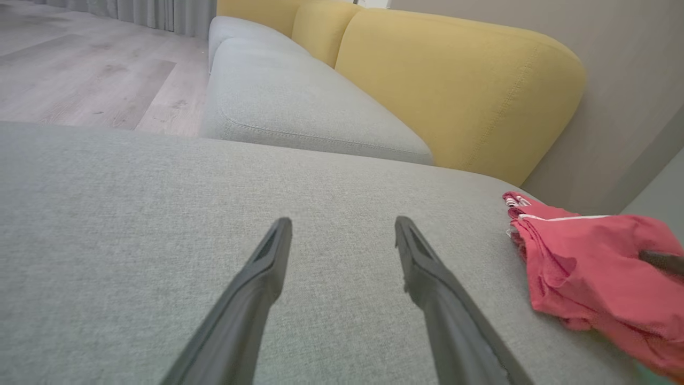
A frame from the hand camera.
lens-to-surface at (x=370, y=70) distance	112.9 centimetres.
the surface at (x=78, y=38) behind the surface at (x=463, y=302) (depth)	157.8 centimetres.
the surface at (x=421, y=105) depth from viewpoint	82.6 centimetres.
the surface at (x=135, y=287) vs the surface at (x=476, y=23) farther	The surface at (x=476, y=23).
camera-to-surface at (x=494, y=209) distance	37.6 centimetres.
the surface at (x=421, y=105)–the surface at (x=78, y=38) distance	233.5 centimetres.
